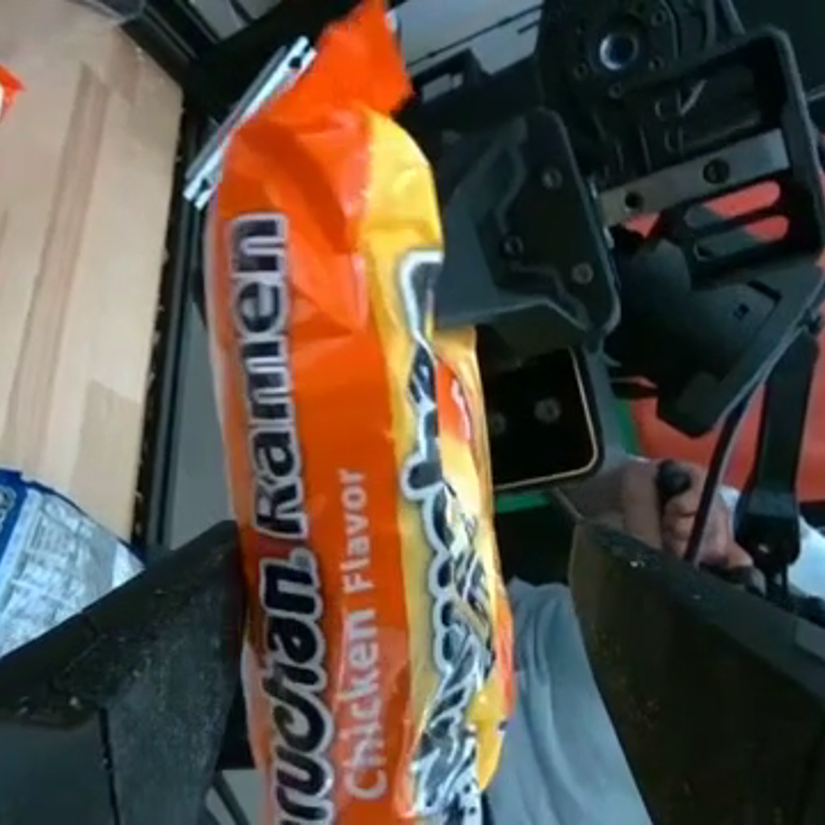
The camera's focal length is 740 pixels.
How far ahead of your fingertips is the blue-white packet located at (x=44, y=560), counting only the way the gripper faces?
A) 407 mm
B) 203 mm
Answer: B)
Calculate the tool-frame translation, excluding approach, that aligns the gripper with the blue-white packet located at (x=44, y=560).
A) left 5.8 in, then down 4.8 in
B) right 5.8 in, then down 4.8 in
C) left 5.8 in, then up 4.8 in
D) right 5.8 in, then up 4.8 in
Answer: A)
